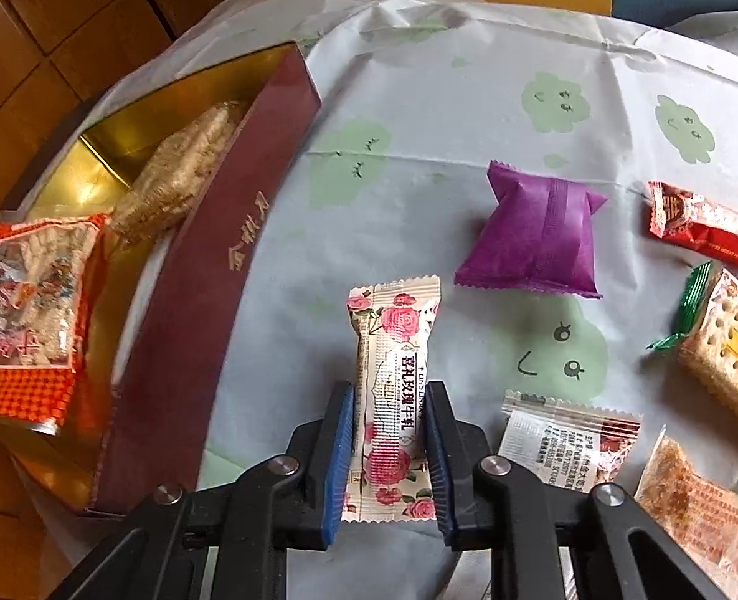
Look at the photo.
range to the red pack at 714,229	12.0 centimeters
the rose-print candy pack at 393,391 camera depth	11.2 centimeters
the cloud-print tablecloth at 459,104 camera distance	20.7 centimeters
